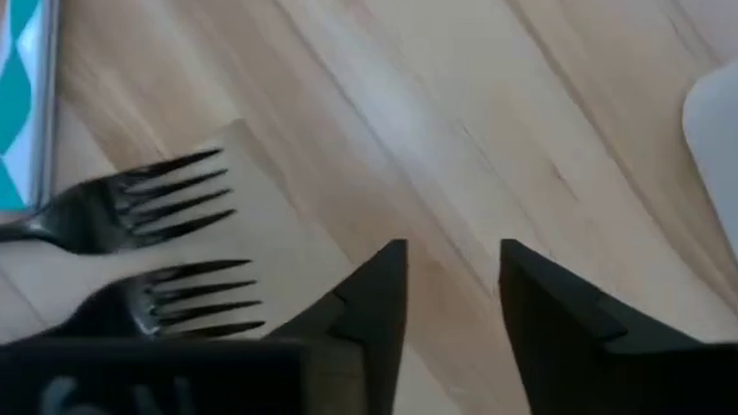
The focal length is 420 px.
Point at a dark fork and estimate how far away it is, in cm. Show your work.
Pixel: (93, 220)
Edges: (106, 178), (124, 249)
Span in pixels = √((124 - 106)² + (249 - 178)²) = 73 px
Real span ≈ 2.4 cm
Depth = focal length × real span / span in pixels = 420 × 2.4 / 73 = 13.8 cm
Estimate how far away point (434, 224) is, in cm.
15.6
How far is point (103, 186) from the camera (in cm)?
13.6
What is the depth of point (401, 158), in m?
0.156
